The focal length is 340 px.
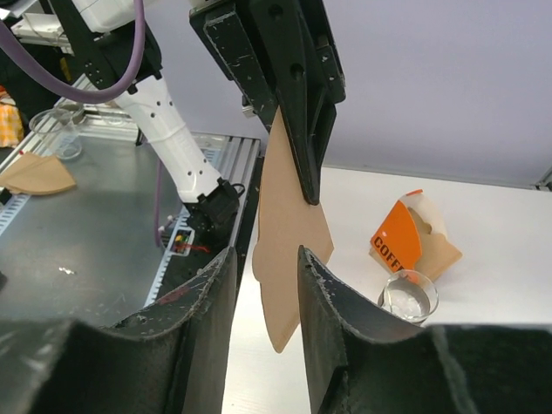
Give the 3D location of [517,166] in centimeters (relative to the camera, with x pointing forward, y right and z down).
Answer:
(83.3, 59.4, -9.9)

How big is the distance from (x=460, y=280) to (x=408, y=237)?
0.16 metres

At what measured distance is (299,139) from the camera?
0.21 meters

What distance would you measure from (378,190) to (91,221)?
0.63m

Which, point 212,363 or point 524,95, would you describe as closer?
point 212,363

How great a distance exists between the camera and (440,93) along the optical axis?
71.8cm

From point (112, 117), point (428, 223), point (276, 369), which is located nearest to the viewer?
point (276, 369)

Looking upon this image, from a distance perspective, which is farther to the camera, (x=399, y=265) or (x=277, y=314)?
(x=399, y=265)

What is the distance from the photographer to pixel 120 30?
428mm

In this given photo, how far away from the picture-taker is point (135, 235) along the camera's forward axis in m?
0.69

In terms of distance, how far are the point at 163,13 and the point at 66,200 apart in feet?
1.45

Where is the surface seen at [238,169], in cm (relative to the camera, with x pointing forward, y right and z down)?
(81.4, -8.9, -8.9)

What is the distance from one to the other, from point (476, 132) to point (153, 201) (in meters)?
0.74

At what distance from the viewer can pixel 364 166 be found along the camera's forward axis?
897 millimetres

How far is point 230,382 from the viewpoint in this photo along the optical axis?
523 millimetres

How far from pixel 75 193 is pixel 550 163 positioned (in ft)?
3.63

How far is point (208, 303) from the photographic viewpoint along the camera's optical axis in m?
0.09

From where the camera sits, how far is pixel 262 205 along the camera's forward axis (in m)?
0.17

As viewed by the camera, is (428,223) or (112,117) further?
(112,117)

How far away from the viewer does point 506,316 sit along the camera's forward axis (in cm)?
59.5

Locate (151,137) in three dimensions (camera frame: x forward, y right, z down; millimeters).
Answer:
(503, -184, -103)

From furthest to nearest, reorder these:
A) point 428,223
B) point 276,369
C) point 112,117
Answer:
point 112,117 → point 428,223 → point 276,369

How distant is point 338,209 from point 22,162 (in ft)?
2.44
